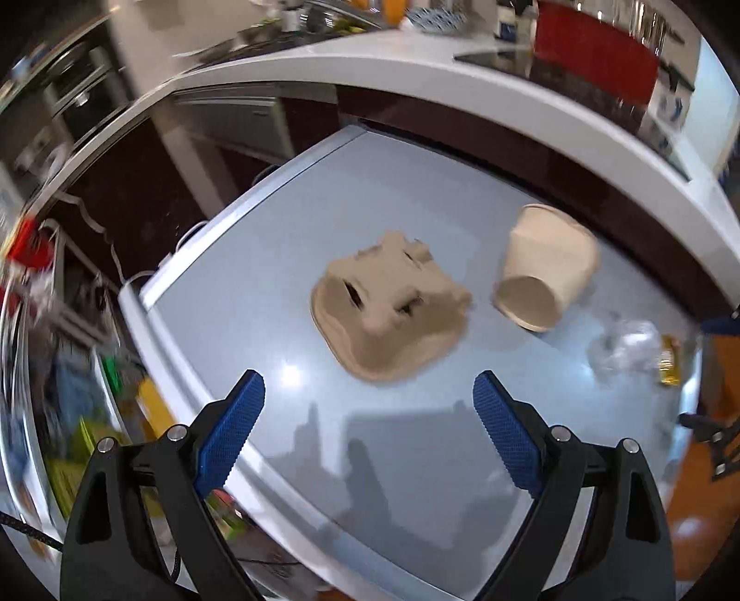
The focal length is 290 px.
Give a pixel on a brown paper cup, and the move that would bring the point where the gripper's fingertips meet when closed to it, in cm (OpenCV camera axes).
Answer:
(546, 266), offset (12.0, -5.8, 3.1)

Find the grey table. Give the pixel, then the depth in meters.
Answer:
(416,439), 0.163 meters

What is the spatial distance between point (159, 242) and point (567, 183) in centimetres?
138.4

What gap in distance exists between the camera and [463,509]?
136 mm

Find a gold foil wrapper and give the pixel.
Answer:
(671, 361)

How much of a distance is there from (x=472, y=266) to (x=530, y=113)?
154 mm

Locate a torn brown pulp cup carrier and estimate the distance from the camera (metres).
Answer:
(391, 312), 0.162 metres

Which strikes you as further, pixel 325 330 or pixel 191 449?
pixel 325 330

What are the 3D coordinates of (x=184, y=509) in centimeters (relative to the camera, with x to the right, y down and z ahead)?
(-4.1, 4.6, 4.0)

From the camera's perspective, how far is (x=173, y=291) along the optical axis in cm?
23.7

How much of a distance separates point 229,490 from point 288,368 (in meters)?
0.098

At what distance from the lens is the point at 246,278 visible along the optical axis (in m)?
0.235

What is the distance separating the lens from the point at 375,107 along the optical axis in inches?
11.79

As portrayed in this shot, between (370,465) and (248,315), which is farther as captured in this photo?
(248,315)

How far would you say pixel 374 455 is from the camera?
0.525ft

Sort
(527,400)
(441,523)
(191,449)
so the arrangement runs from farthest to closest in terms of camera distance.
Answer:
(527,400)
(441,523)
(191,449)

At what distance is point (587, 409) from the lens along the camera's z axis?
0.504ft

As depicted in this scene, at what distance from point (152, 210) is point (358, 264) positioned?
1.186 meters

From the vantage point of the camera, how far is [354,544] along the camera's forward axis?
128 millimetres

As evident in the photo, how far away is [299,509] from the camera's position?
0.462 ft

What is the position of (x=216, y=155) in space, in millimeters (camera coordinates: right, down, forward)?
(-626, -609, 948)
